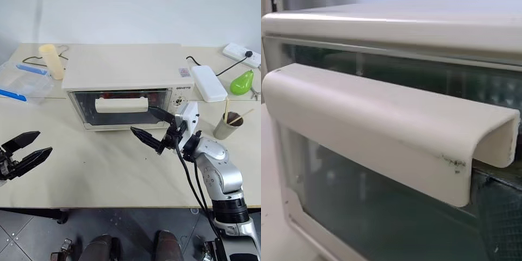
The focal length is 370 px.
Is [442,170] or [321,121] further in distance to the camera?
[321,121]

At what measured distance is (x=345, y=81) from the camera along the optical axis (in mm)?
164

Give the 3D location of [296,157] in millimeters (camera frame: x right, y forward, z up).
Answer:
(-71, 270, -20)

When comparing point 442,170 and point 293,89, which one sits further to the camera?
point 293,89

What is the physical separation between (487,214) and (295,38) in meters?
0.16

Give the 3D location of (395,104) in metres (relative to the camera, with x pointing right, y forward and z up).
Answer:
(0.001, 0.130, 0.009)

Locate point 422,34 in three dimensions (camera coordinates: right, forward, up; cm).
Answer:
(1.1, 15.0, 3.7)

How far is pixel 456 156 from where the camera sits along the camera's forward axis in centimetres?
10.2

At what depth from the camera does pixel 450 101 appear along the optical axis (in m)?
0.13

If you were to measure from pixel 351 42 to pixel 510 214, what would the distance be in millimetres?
125

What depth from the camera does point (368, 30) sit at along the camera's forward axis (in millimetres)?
171

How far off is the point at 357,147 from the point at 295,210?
0.16 m

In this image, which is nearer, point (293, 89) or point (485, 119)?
point (485, 119)

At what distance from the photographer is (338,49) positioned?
0.647 feet

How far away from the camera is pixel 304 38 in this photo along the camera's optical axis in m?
0.21

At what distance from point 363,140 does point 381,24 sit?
0.06 m

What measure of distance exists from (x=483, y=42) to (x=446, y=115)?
34 millimetres

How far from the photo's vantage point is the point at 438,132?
107 millimetres

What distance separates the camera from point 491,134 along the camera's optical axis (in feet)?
0.37

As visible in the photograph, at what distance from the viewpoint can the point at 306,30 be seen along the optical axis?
0.664ft
